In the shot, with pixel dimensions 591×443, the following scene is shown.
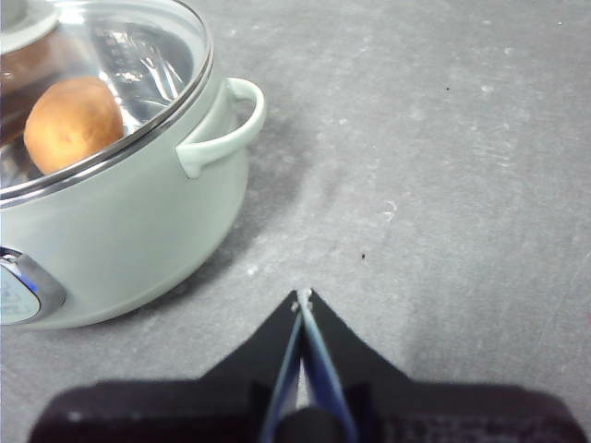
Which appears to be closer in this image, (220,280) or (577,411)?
(577,411)

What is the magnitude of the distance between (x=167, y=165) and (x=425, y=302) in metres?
0.19

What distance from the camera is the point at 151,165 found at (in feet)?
0.74

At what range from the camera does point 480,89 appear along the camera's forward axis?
1.447 feet

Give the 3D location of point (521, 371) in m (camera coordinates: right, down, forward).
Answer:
(0.136, 0.094, 0.260)

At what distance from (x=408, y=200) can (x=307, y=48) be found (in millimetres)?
274

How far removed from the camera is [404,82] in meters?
0.46

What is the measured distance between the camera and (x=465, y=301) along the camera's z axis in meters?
0.29

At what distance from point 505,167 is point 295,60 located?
277 mm

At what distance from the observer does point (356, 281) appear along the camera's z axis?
1.014 feet

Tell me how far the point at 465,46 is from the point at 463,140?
0.17m

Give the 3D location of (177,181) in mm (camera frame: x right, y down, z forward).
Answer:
(-73, -23, 244)

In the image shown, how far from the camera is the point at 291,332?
0.10 metres

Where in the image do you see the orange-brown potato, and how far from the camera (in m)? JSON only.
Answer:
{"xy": [72, 121], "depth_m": 0.287}

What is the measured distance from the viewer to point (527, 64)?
46.4 cm

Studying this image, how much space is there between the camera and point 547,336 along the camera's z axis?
27.2cm

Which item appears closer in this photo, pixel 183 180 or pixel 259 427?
pixel 259 427

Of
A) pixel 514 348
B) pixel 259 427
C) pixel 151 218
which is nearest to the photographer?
pixel 259 427
